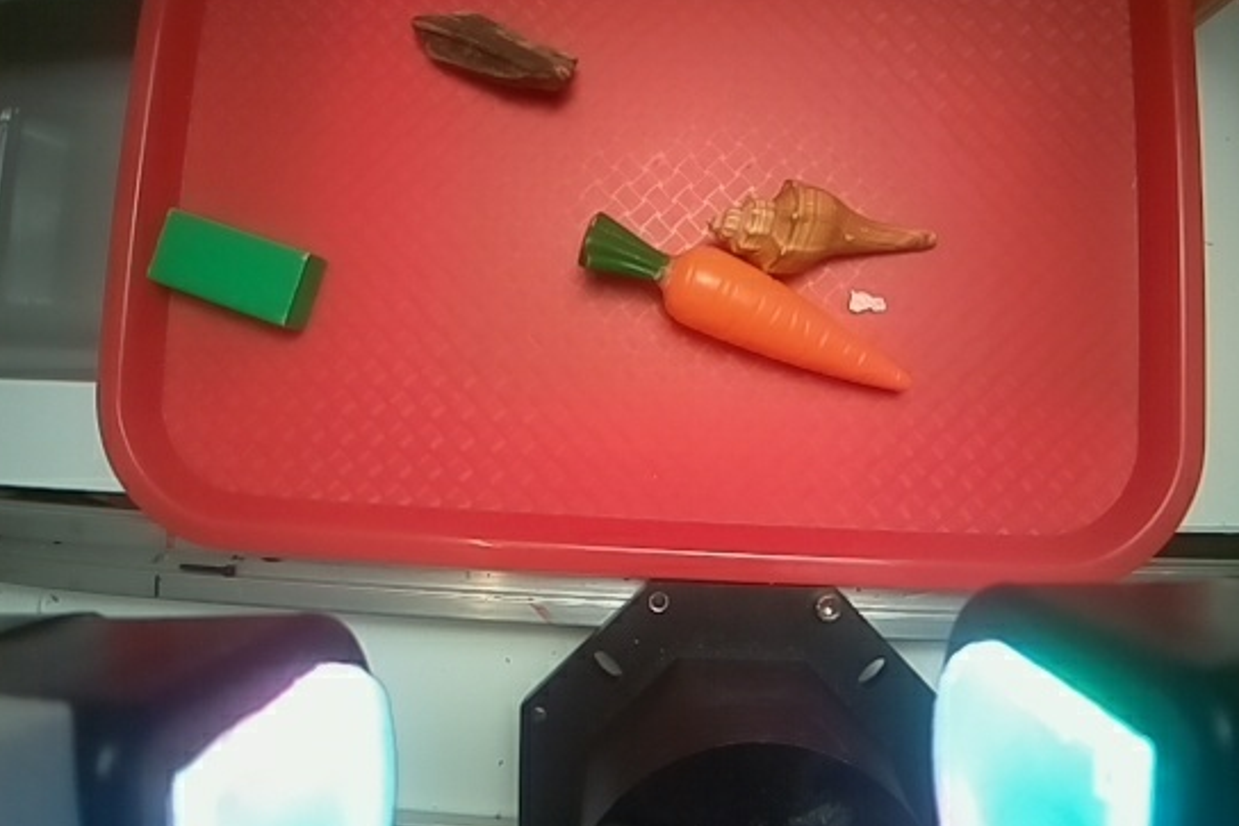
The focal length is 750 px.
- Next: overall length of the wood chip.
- Roughly 6.9 cm at its longest.
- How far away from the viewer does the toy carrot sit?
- Somewhere near 27.4 cm.
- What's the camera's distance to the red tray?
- Somewhere near 28.9 cm.
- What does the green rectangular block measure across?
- About 3.1 cm.
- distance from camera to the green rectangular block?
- 28.6 cm or so.
